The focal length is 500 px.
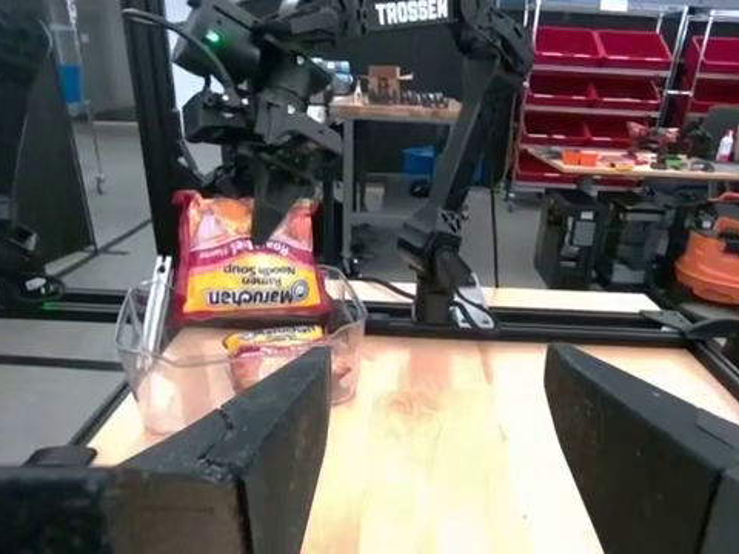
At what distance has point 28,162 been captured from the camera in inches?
112.40

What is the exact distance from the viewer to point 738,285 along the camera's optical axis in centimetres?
245.2

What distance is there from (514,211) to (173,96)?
12.527 feet

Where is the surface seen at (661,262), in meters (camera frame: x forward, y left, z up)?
(2.729, -1.644, 0.082)

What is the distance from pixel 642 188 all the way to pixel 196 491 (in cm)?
324.9

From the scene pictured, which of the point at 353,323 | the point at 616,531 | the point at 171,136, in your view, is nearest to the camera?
the point at 616,531

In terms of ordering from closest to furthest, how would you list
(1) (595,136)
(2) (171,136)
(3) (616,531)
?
(3) (616,531) < (2) (171,136) < (1) (595,136)

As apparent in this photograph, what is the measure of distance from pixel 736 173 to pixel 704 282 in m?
0.696

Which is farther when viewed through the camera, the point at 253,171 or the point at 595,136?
the point at 595,136

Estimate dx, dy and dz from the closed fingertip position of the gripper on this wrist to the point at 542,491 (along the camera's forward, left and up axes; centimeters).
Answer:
(33.5, -14.2, -17.6)

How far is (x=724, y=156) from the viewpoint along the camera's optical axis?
115.17 inches

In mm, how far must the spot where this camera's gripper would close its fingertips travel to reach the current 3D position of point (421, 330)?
586

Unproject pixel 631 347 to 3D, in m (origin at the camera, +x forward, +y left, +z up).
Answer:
(0.676, -0.366, -0.098)

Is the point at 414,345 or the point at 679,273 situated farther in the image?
the point at 679,273

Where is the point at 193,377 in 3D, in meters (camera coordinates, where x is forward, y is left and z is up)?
(0.490, 0.171, -0.098)

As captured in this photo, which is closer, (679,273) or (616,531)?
(616,531)

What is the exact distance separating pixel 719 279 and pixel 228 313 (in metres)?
2.779

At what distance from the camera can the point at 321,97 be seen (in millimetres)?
521

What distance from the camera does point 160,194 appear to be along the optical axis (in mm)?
640

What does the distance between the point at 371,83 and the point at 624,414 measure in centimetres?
325.8

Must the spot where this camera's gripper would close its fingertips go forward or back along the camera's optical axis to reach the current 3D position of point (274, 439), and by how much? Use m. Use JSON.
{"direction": "back", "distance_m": 0.039}

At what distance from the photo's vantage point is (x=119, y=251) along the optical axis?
326.3cm

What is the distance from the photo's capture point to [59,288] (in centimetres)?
75.4

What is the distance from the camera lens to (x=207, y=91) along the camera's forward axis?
43.0 cm

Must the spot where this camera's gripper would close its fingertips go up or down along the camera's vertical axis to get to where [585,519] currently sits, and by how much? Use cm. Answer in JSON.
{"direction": "down", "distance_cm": 18.9}

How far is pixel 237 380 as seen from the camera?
0.505 metres

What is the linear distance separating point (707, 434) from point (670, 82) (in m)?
4.699
